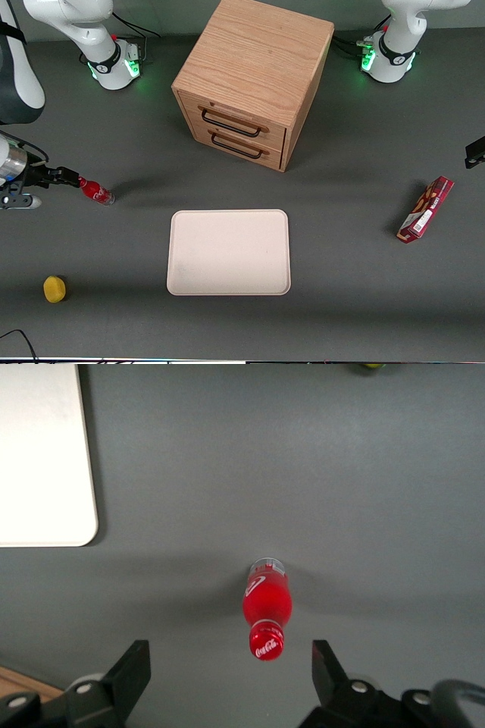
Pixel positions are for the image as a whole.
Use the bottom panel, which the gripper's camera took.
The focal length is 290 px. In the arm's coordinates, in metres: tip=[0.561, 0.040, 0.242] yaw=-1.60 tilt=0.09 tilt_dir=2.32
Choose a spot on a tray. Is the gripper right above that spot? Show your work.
Tray: at (42, 455)
Spot straight below the gripper: (251, 549)
Offset right in the picture: about -0.281 m
Offset up in the picture: about 0.134 m
Picture right, in the arm's axes = (cos(yaw), sin(yaw)) = (cos(-1.60), sin(-1.60)) = (-0.029, -1.000)
Picture up, in the arm's axes = (-sin(yaw), cos(yaw)) = (1.000, -0.029)
Move = offset right * picture right + offset up * picture up = -0.281 * (-0.029, -1.000) + 0.134 * (1.000, -0.029) = (0.142, 0.277) m
Goal = tip + move = (0.561, 0.040) + (0.142, 0.277) = (0.703, 0.317) m
Distance to move = sqrt(0.142^2 + 0.277^2) = 0.311 m
Lined up (within 0.02 m)? 0.311 >= 0.02, so no
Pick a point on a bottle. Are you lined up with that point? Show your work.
Bottle: at (267, 607)
Spot straight below the gripper: (251, 549)
Offset right in the picture: about 0.021 m
Offset up in the picture: about -0.025 m
Picture right, in the arm's axes = (cos(yaw), sin(yaw)) = (cos(-1.60), sin(-1.60)) = (-0.029, -1.000)
Picture up, in the arm's axes = (-sin(yaw), cos(yaw)) = (1.000, -0.029)
Move = offset right * picture right + offset up * picture up = 0.021 * (-0.029, -1.000) + (-0.025) * (1.000, -0.029) = (-0.026, -0.020) m
Goal = tip + move = (0.561, 0.040) + (-0.026, -0.020) = (0.535, 0.020) m
Distance to move = sqrt((-0.026)^2 + (-0.020)^2) = 0.033 m
Lined up (within 0.02 m)? 0.033 >= 0.02, so no
